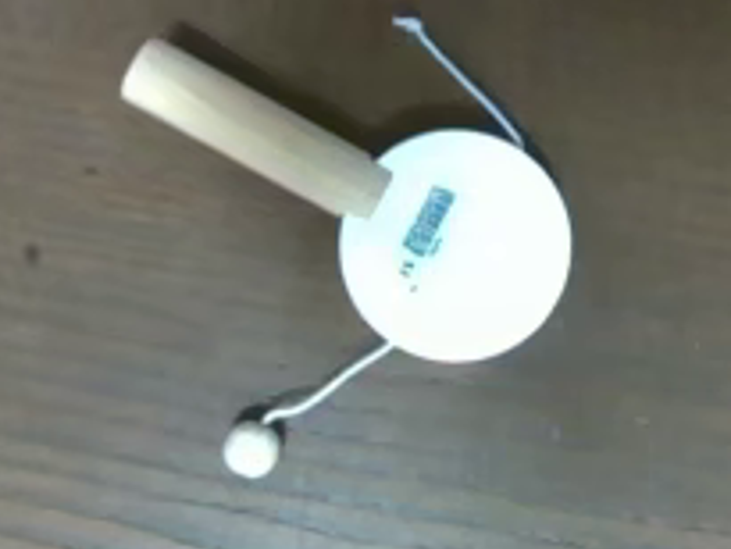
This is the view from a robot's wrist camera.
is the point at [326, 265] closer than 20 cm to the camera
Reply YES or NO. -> NO
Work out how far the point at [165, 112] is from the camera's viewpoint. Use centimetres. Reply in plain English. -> The point at [165, 112] has a depth from the camera of 25.1 cm.
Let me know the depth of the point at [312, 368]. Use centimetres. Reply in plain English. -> From the viewpoint of this photo, the point at [312, 368] is 26.2 cm away.
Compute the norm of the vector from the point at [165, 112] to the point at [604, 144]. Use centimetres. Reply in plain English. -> The point at [165, 112] and the point at [604, 144] are 9.6 cm apart.
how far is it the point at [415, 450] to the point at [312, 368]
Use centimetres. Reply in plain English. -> Between the point at [415, 450] and the point at [312, 368], the distance is 2.9 cm.
